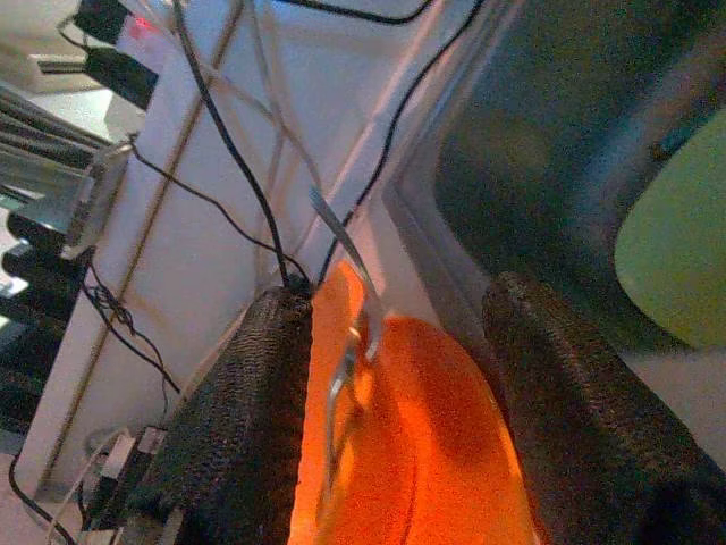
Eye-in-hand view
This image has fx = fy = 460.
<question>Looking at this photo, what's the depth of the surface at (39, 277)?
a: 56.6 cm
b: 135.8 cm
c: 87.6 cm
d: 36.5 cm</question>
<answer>a</answer>
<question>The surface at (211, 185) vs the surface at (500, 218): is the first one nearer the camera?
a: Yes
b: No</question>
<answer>b</answer>
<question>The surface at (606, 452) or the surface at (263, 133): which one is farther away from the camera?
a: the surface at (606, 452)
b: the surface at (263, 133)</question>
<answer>b</answer>
